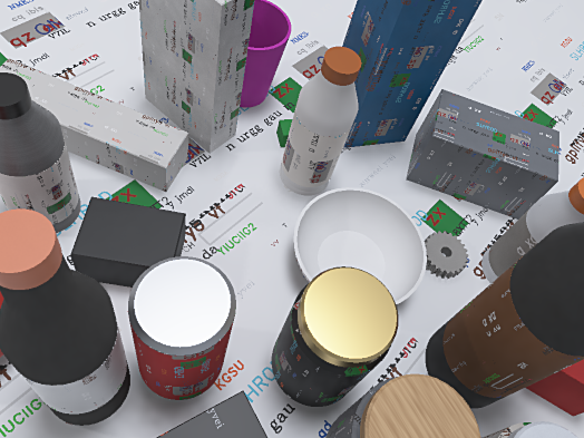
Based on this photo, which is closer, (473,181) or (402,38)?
(402,38)

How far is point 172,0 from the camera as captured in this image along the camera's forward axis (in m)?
0.444

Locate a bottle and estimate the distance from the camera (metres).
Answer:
(26, 151), 0.395 metres

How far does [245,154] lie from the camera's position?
22.29 inches

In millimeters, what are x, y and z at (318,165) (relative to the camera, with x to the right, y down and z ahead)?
(24, -49, 510)

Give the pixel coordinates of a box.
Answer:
(194, 39)

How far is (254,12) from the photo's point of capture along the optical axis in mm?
562

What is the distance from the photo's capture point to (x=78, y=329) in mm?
289

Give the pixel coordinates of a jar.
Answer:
(405, 436)

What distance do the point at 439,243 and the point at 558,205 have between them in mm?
122

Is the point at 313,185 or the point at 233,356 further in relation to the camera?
the point at 313,185

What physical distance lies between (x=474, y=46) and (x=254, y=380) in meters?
0.524

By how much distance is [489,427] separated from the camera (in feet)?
1.526

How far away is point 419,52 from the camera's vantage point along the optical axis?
49.1 cm

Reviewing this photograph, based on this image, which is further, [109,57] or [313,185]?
[109,57]

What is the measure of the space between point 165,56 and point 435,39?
0.240 metres

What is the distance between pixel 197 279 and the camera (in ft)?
1.170

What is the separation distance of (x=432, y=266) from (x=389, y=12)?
23.4 centimetres

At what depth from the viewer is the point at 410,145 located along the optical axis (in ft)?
2.009

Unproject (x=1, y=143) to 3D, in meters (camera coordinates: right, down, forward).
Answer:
(-0.198, -0.052, 0.388)
